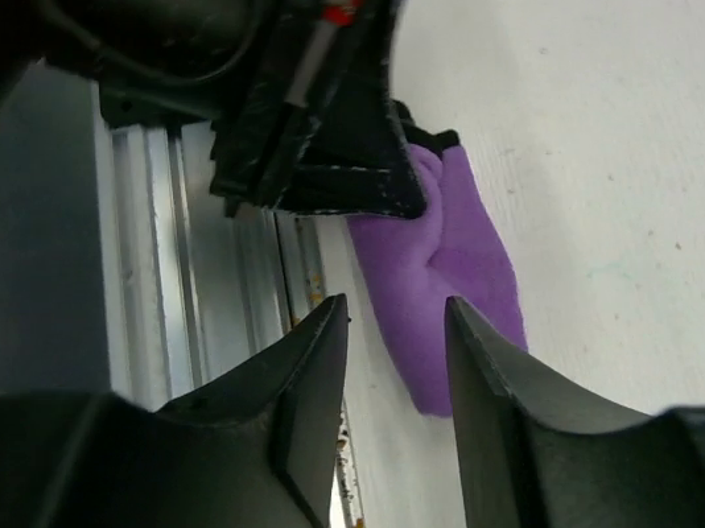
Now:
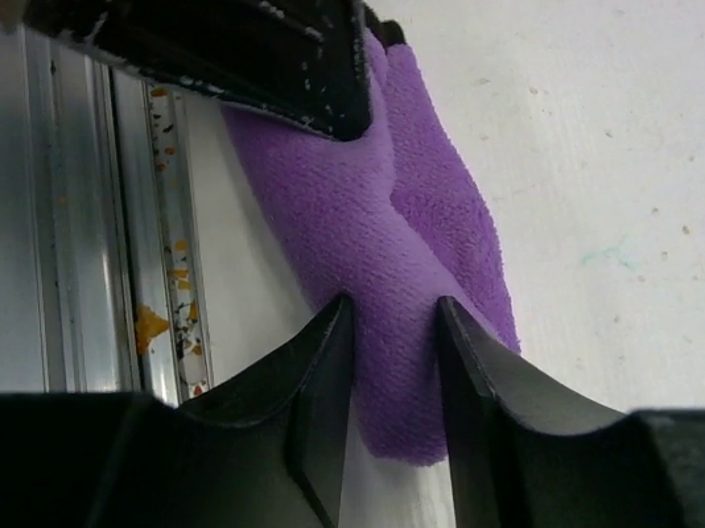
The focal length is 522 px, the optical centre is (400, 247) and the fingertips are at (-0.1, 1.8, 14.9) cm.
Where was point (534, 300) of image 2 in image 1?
[547, 307]
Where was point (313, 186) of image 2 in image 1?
[383, 254]
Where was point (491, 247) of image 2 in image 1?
[509, 281]
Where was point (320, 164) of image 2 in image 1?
[389, 237]
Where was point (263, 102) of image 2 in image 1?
[359, 209]
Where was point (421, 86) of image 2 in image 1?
[468, 173]
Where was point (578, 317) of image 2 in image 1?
[584, 318]
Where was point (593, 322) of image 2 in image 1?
[596, 320]
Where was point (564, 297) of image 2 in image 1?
[572, 304]
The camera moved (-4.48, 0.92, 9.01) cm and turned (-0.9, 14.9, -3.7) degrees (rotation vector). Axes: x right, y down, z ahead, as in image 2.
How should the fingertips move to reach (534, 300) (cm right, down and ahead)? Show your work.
In image 1: (547, 307)
Lens distortion: small
Corrected for the turn = (547, 307) rotated by (0.9, -14.9, 3.7) degrees = (404, 301)
Shift in x = 404 − 534 = -130 px
Pixels from centre = 404 − 400 = 4 px
Depth = (focal length × move right − pixels from centre × move ahead) ÷ shift = (522 × (-4.48) − 4 × 9.01) ÷ (-130) = (-2338.56 − 36.04) ÷ (-130) = -2374.6 ÷ (-130) = 18.3 cm
Right of the camera = (x − centre x) × depth ÷ focal length = (534 − 400) × 18.3 ÷ 522 = 4.7 cm
Down from the camera = (y − centre y) × depth ÷ focal length = (300 − 247) × 18.3 ÷ 522 = 1.9 cm
Offset = (right, down, depth) − fingertips = (4.7, 1.9, 18.3) − (-0.1, 1.8, 14.9) = (4.8, 0.1, 3.4) cm
Is that point where the fingertips would close? no
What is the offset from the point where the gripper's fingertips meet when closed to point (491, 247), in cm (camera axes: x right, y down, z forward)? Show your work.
In image 1: (509, 281)
Lens distortion: small
Corrected for the turn = (509, 281) rotated by (0.9, -14.9, 3.7) degrees = (370, 275)
Shift in x = 370 − 491 = -121 px
Pixels from centre = 370 − 400 = -30 px
Depth = (focal length × move right − pixels from centre × move ahead) ÷ shift = (522 × (-4.48) − (-30) × 9.01) ÷ (-121) = (-2338.56 − (-270.3)) ÷ (-121) = -2068.26 ÷ (-121) = 17.1 cm
Right of the camera = (x − centre x) × depth ÷ focal length = (491 − 400) × 17.1 ÷ 522 = 3.0 cm
Down from the camera = (y − centre y) × depth ÷ focal length = (247 − 247) × 17.1 ÷ 522 = 0.0 cm
Offset = (right, down, depth) − fingertips = (3.0, 0.0, 17.1) − (-0.1, 1.8, 14.9) = (3.1, -1.8, 2.2) cm
Is that point where the fingertips would close? no
